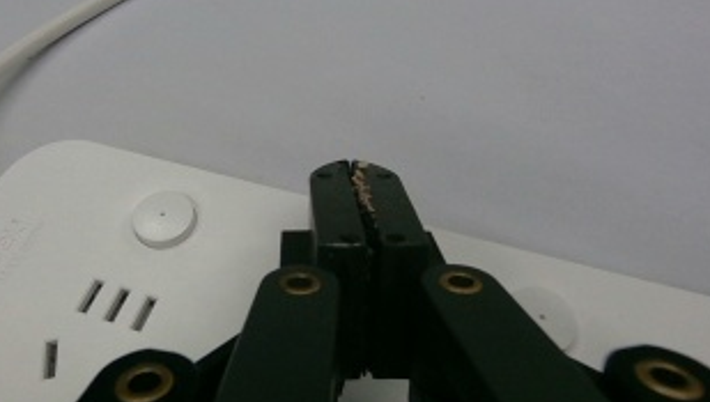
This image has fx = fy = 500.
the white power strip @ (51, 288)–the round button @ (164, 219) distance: 0.028 m
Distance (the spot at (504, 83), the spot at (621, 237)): 0.074 m
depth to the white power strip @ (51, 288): 0.101 m
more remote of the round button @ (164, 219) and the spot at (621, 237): the spot at (621, 237)
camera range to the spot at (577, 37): 0.222 m
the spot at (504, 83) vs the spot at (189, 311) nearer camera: the spot at (189, 311)
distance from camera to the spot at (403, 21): 0.223 m
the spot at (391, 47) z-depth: 0.210 m
